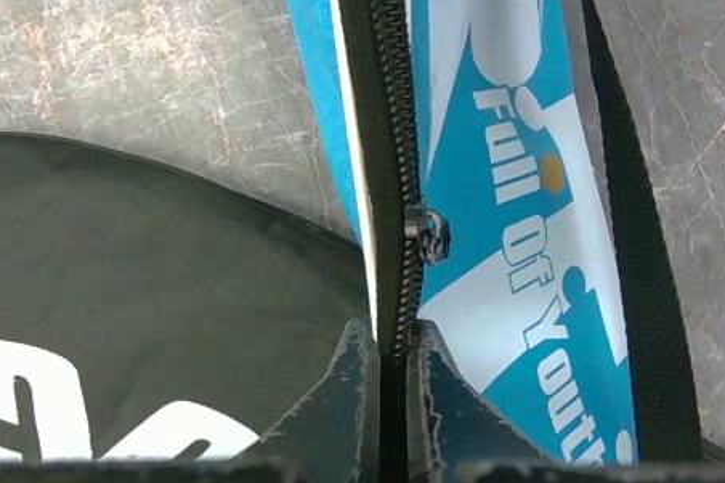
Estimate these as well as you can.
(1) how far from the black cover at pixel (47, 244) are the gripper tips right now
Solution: 165 mm.
